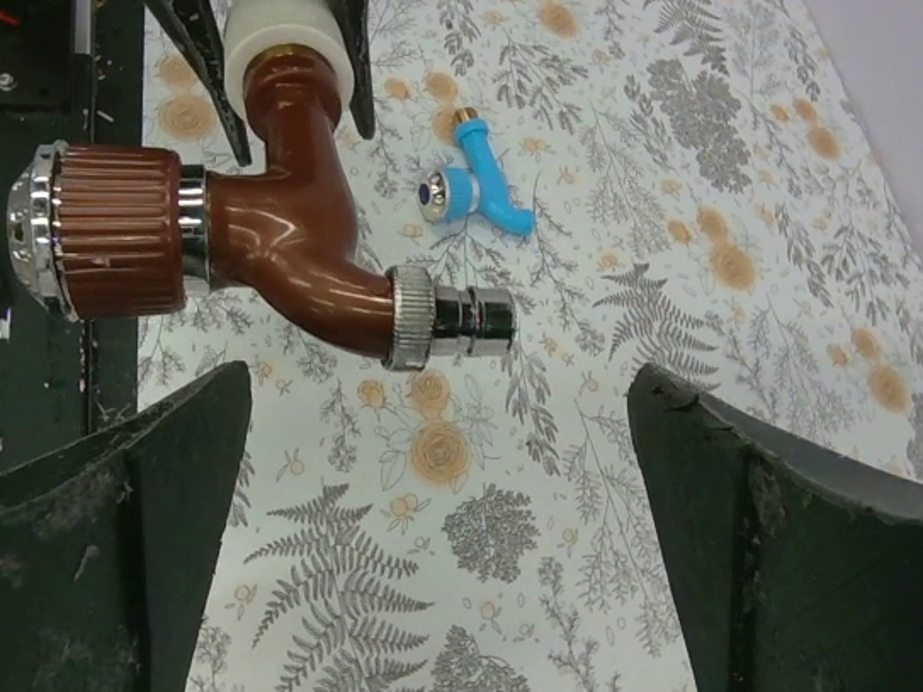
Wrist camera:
How far in front of the end effector tip, along its axis, is the blue faucet? 27.2 cm
Left/right offset of the white fitting with respect to the end effector? 4.6 cm to the left
Let me know the depth of the white fitting. 19.2 cm
What's the lateral misalignment of the blue faucet relative to the jaws? 0.9 cm to the right
